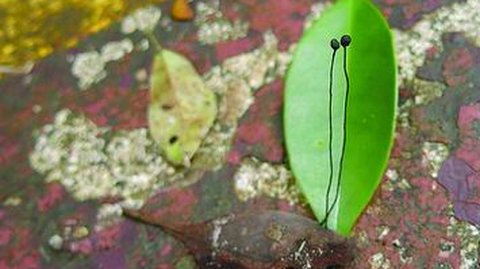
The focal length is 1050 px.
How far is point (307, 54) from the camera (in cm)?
23.2
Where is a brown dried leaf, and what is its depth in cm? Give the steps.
Position in the image: (257, 245)
Edge pixels: (125, 212), (352, 253)
Size in pixels = sqrt((352 - 125)**2 + (253 - 212)**2) = 231 px
True size ~ 4.6 cm
Distance = focal length * true size / size in pixels = 1050 * 4.6 / 231 = 20.9 cm
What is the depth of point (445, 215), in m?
0.21
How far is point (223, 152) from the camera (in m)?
0.23
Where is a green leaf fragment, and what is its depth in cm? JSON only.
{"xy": [360, 110], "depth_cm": 22.1}
